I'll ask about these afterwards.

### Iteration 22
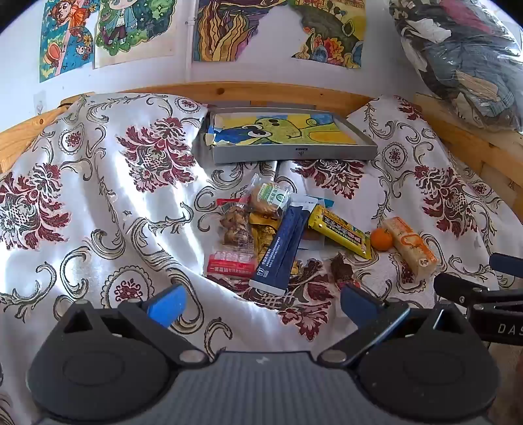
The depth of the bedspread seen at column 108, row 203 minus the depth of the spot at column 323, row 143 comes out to -0.248 m.
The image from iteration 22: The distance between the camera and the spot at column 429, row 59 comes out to 0.415 m.

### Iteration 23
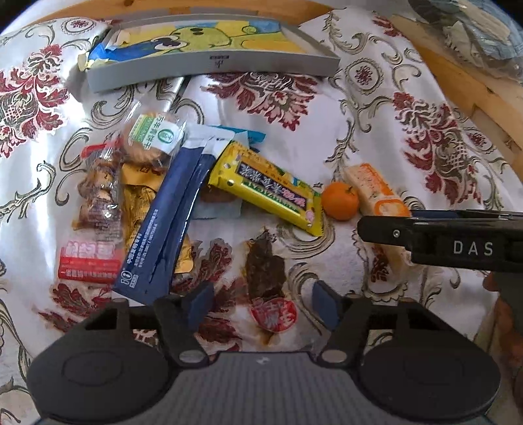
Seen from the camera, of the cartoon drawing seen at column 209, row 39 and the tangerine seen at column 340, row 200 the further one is the cartoon drawing.
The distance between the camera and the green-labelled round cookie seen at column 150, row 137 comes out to 0.177 m.
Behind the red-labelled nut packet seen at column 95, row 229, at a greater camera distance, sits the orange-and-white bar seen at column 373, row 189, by 0.051 m.
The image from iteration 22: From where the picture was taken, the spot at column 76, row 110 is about 0.349 m away.
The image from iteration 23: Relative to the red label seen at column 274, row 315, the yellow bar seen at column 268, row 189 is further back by 0.058 m.

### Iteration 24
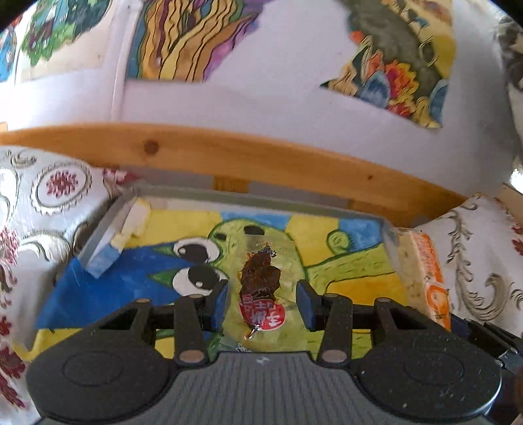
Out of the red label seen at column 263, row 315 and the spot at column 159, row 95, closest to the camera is the red label seen at column 263, row 315.
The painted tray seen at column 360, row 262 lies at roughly 0.277 m from the camera.
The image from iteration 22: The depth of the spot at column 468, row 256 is 0.280 m.

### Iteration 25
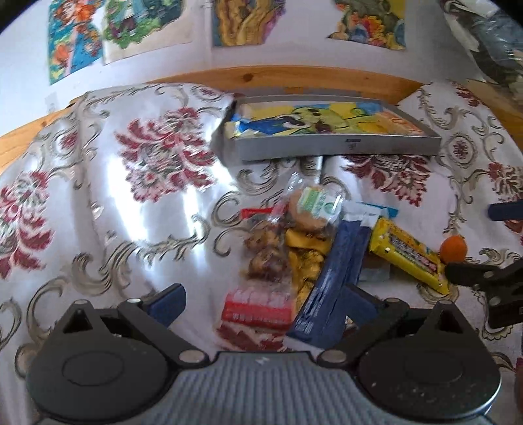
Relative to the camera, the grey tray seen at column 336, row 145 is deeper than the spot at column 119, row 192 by 0.084 m.
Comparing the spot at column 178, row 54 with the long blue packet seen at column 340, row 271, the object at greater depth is the spot at column 178, row 54.
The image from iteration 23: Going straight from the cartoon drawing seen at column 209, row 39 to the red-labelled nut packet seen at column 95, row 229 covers 0.371 m.
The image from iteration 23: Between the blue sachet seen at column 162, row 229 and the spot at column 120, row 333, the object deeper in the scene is the blue sachet seen at column 162, row 229.

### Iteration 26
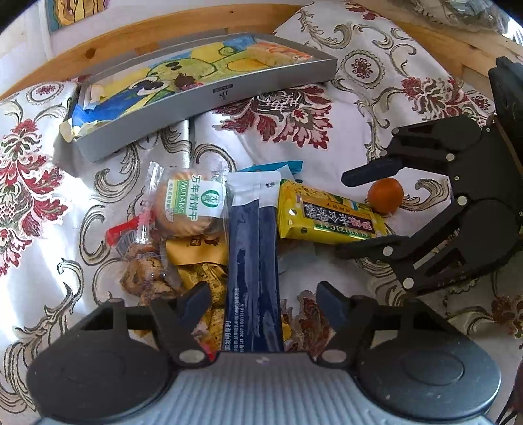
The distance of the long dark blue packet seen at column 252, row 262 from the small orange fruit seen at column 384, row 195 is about 0.140 m.
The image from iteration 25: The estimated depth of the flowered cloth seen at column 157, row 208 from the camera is 0.260 m.

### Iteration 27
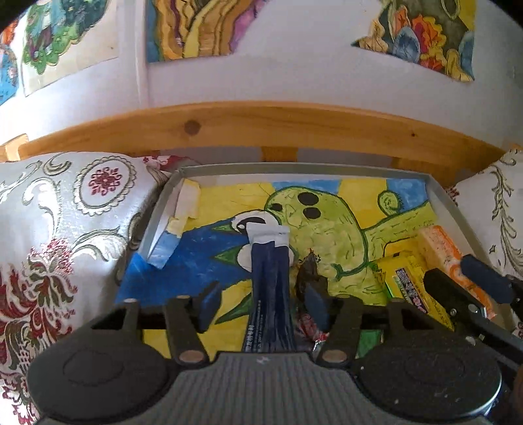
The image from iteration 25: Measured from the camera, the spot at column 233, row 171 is 0.347 m away.
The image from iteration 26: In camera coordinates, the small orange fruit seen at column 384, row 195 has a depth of 0.206 m.
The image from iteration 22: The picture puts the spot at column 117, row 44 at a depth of 0.452 m.
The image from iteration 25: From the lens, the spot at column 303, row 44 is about 0.471 m away.
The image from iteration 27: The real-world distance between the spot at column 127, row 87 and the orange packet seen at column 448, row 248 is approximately 0.463 m.
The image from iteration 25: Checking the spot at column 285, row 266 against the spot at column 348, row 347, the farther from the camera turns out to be the spot at column 285, row 266.
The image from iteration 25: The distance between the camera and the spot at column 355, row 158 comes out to 0.332 m.
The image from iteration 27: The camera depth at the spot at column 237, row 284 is 0.211 m.
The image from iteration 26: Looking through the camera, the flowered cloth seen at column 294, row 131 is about 0.243 m away.
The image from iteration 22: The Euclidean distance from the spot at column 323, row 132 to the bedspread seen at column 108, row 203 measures 0.515 m.
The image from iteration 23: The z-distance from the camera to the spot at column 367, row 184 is 0.215 m.
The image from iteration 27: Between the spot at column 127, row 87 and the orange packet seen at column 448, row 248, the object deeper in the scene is the spot at column 127, row 87.
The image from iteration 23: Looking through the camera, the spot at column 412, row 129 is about 0.256 m away.
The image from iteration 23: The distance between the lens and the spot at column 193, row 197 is 0.177 m.
